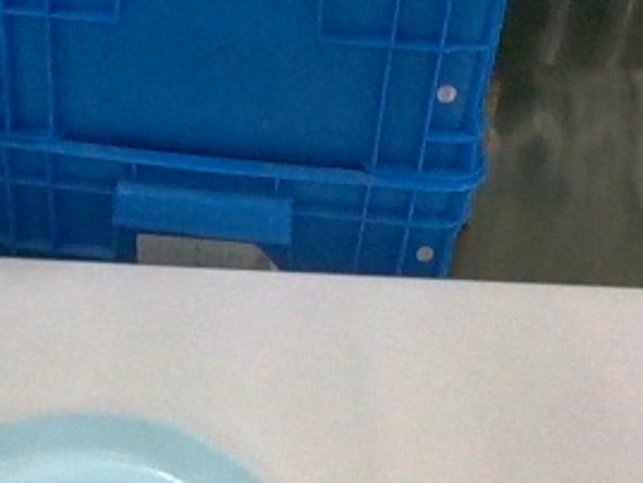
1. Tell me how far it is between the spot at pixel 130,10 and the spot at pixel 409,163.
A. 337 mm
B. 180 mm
B. 180 mm
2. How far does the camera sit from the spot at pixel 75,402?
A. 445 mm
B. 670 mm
A. 445 mm
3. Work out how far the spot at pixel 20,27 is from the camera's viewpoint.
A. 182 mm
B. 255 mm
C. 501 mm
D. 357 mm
C. 501 mm
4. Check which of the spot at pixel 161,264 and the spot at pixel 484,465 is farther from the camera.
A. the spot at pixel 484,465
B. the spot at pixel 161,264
B. the spot at pixel 161,264
